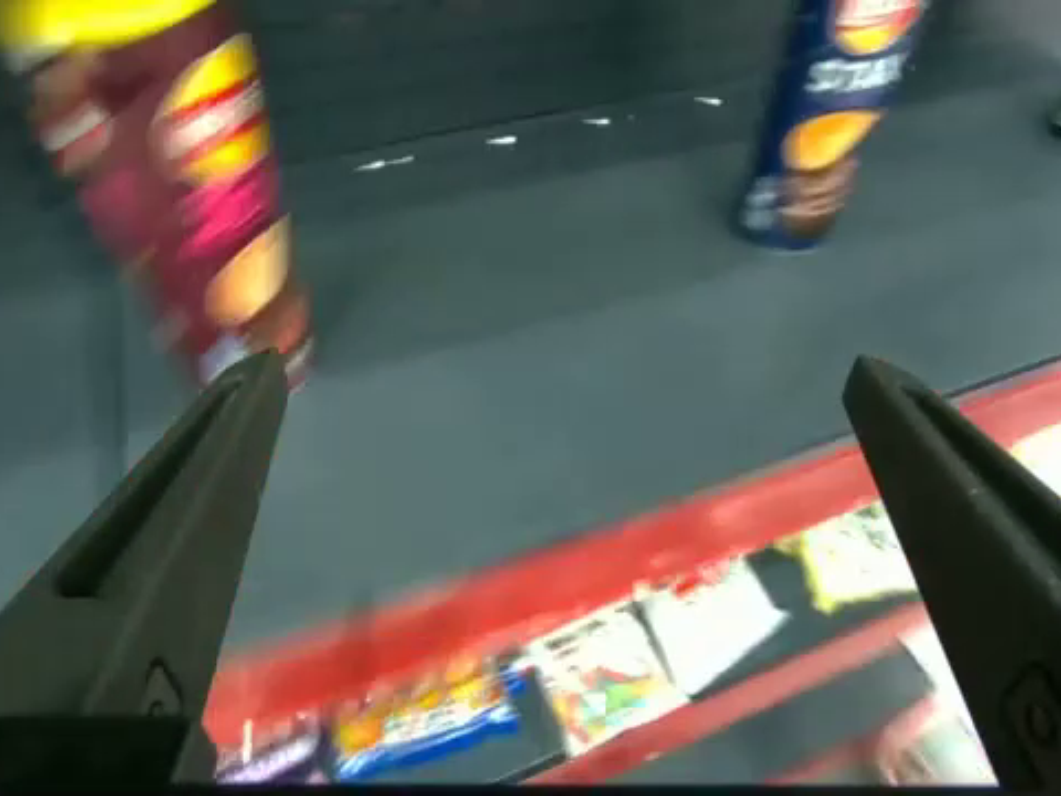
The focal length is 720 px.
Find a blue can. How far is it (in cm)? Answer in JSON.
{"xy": [827, 111], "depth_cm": 40.6}
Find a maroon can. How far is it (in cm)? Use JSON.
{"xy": [173, 180], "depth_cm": 28.7}
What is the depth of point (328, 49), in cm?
43.5
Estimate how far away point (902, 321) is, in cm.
43.6
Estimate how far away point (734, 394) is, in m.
0.397
